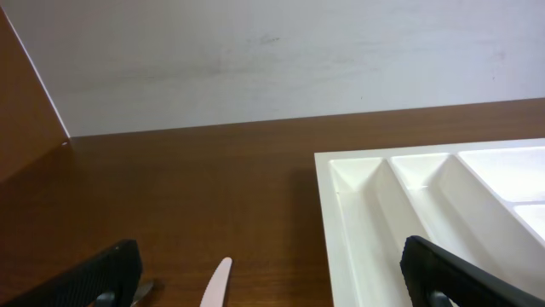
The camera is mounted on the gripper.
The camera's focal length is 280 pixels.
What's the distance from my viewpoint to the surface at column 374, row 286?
10.2 inches
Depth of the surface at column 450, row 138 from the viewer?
18.5 inches
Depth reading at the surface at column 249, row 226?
13.5 inches
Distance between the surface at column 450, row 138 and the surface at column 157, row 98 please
23.0 inches
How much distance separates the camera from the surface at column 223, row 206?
15.0 inches
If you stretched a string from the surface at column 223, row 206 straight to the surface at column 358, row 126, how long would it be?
12.5 inches
